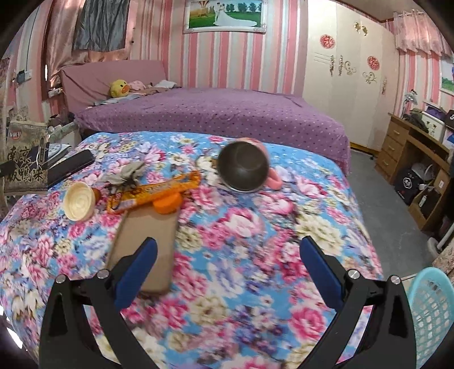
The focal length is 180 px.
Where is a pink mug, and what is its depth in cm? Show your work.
Pixel: (247, 170)
Edge pixels: (233, 141), (255, 191)
Span in the image = √((255 - 233)² + (191 - 141)²) = 55 px
Actual span ≈ 8.0 cm
Distance = focal length × actual span / span in the image = 180 × 8.0 / 55 = 26.2 cm
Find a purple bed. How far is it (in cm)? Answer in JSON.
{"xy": [227, 113], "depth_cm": 88.2}
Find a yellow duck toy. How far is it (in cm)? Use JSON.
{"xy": [119, 87], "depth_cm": 139.8}
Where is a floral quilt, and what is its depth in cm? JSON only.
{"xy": [241, 227], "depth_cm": 20.3}
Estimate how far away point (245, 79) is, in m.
2.377
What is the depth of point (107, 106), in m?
1.117
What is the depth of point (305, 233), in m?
0.191
